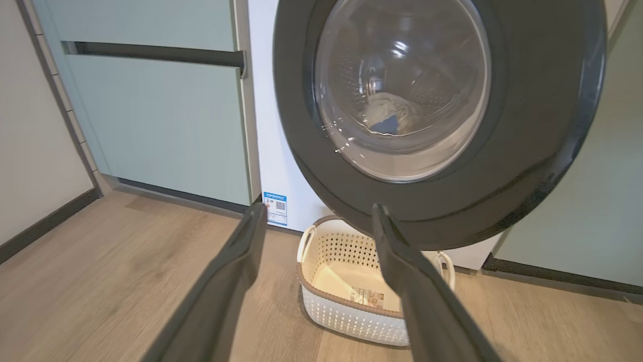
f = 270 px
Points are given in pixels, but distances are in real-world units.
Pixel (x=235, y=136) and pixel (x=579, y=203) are 29.4 inches apart.
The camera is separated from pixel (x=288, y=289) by 25.7 inches.
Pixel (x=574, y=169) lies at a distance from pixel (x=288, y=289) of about 25.2 inches.
